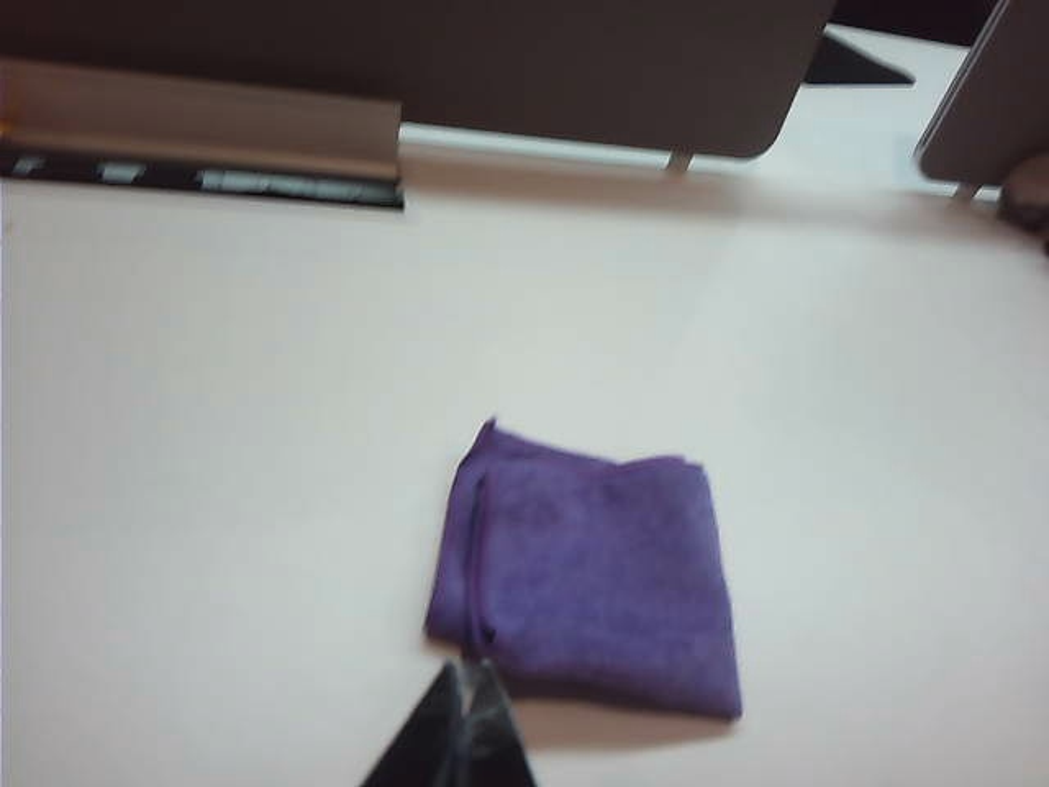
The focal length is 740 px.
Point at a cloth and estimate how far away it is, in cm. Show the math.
Position in the image: (590, 566)
Edges: (441, 546), (730, 600)
Apparent size = sqrt((730 - 441)^2 + (600 - 546)^2) = 294 px
Actual size: about 15.6 cm
Depth = focal length * actual size / apparent size = 740 * 15.6 / 294 = 39.3 cm
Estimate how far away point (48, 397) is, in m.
0.432
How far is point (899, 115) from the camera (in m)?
1.157
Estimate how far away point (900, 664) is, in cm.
41.3
